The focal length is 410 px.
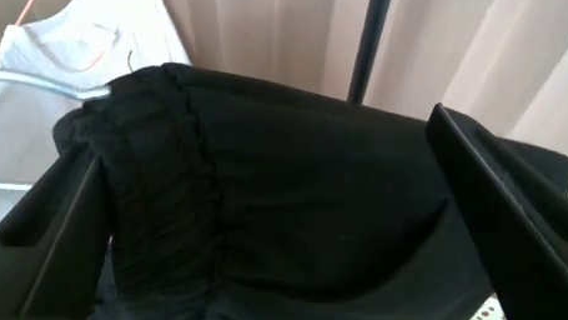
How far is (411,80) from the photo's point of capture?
2.614 ft

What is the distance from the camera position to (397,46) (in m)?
0.741

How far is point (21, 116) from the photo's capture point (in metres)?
0.520

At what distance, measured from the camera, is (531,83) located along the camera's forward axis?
0.736m

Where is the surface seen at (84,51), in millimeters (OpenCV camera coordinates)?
(-304, -164, 579)

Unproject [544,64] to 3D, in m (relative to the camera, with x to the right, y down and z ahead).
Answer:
(0.441, -0.163, 0.700)

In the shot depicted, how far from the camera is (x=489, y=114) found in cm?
81.5

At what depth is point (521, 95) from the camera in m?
0.765

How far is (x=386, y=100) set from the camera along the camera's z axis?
849mm

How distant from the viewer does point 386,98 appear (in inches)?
33.34

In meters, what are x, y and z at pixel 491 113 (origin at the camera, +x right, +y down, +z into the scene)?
(0.405, -0.093, 0.811)

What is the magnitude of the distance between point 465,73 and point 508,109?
127mm

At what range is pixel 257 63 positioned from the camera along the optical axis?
834mm
